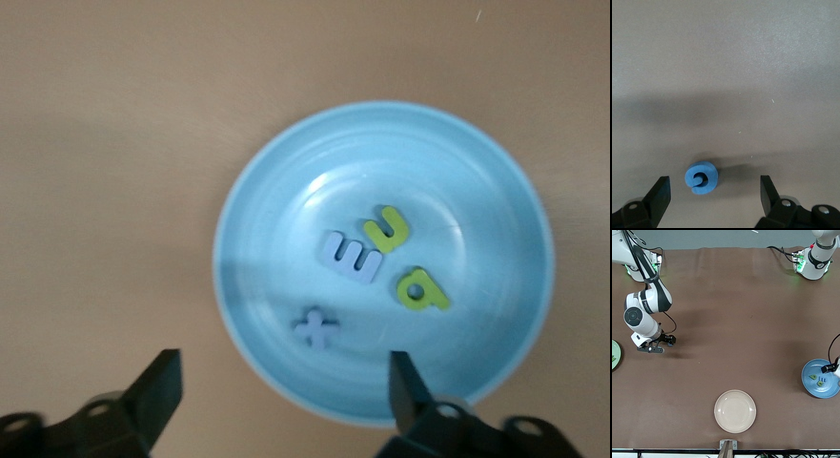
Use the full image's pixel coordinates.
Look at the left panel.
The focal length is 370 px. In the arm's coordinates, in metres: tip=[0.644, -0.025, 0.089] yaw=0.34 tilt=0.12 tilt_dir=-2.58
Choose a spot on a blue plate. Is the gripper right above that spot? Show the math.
Blue plate: at (495, 191)
Going straight down, the gripper lands at: (308, 310)
Offset right in the image ≈ 0.113 m
Offset up in the image ≈ 0.078 m
Image right, in the arm's axes = (cos(yaw), sin(yaw)) = (cos(0.34), sin(0.34)) = (0.943, 0.333)
Image up, in the arm's axes = (-sin(yaw), cos(yaw)) = (-0.333, 0.943)
Move = offset right × image right + offset up × image up = 0.113 × (0.943, 0.333) + 0.078 × (-0.333, 0.943) = (0.081, 0.111) m
New position = tip + move = (0.644, -0.025) + (0.081, 0.111) = (0.725, 0.086) m
Length of the move = √(0.081² + 0.111²) = 0.137 m
Lined up (within 0.02 m)? 0.137 ≥ 0.02, so no
